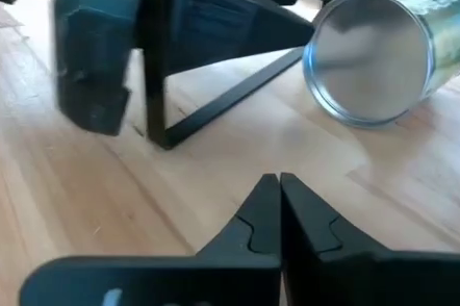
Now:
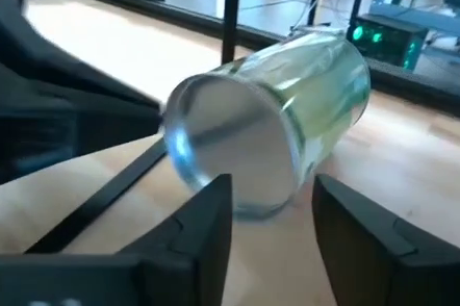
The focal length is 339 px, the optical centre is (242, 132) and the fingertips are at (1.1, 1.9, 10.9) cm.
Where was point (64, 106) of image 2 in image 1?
out of view
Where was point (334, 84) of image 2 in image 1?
out of view
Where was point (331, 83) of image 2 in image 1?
[458, 23]
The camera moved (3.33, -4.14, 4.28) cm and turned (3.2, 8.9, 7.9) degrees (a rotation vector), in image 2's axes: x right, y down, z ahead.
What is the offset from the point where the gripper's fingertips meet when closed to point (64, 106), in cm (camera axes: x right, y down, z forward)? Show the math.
Same point in image 1: out of view, so can't triangulate
Estimated depth ≈ 13.1 cm
Right of the camera = (x - centre x) × depth / focal length = (64 - 242) × 13.1 / 339 = -6.9 cm
Down from the camera = (y - centre y) × depth / focal length = (106 - 132) × 13.1 / 339 = -1.0 cm
From the fingertips = (right, down, depth) - fingertips = (-6.9, -1.0, 13.1) - (1.1, 1.9, 10.9) = (-8.0, -2.9, 2.2) cm
Would closing now pinch that exact spot? no
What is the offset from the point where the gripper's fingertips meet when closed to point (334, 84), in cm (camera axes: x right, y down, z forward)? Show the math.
Same point in image 1: out of view, so can't triangulate
Estimated depth ≈ 17.3 cm
Right of the camera = (x - centre x) × depth / focal length = (334 - 242) × 17.3 / 339 = 4.7 cm
Down from the camera = (y - centre y) × depth / focal length = (84 - 132) × 17.3 / 339 = -2.4 cm
From the fingertips = (right, down, depth) - fingertips = (4.7, -2.4, 17.3) - (1.1, 1.9, 10.9) = (3.6, -4.3, 6.4) cm
Would closing now pinch that exact spot? no
